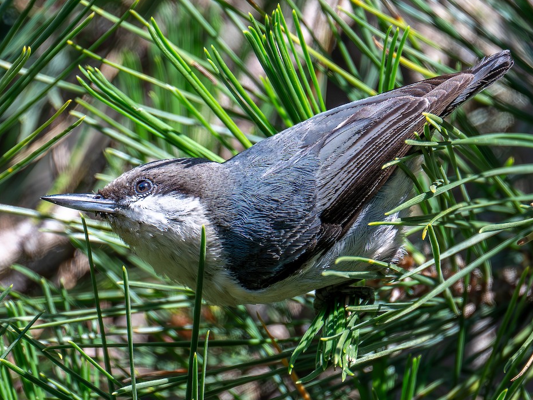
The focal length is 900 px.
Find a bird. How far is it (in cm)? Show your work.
Position in the image: (281, 198)
Edges: (137, 253), (512, 64)
Span in pixels = √((512 - 137)² + (253 - 64)²) = 420 px
Actual span ≈ 9.4 cm
Depth = focal length × actual span / span in pixels = 900 × 9.4 / 420 = 20.1 cm
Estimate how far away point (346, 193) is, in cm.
20.3
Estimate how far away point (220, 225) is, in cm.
20.4
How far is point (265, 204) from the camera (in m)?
0.202
